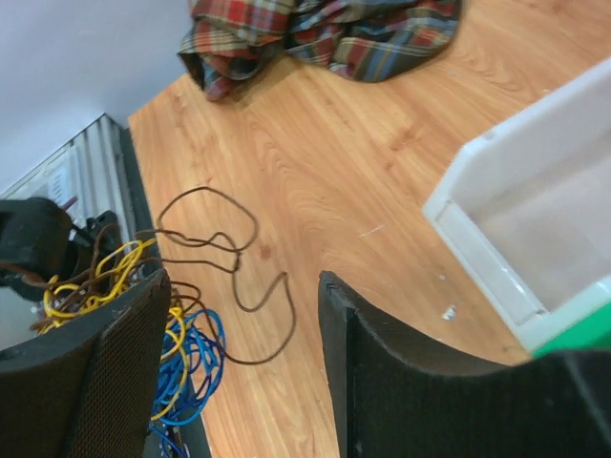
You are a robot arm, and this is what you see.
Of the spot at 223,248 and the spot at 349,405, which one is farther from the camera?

spot at 223,248

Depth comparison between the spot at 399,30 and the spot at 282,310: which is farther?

spot at 399,30

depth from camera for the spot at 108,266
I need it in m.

0.445

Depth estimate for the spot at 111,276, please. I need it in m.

0.436

